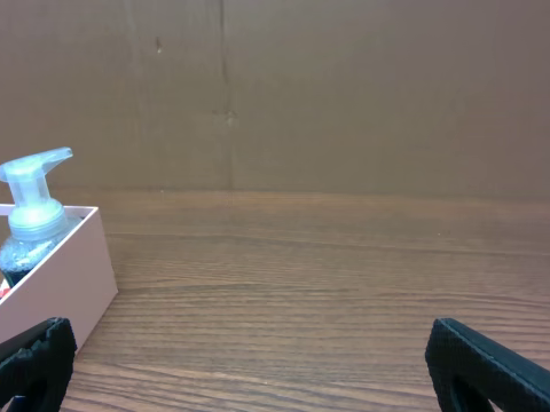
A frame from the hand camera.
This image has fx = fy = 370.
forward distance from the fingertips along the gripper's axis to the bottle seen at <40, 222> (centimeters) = 19.1
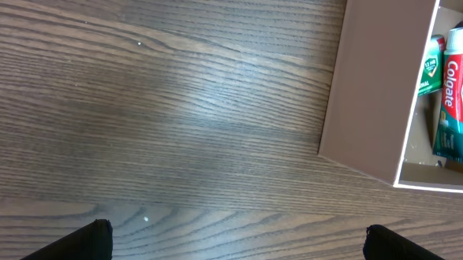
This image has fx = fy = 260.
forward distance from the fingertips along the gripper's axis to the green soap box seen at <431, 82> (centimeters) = 19.4
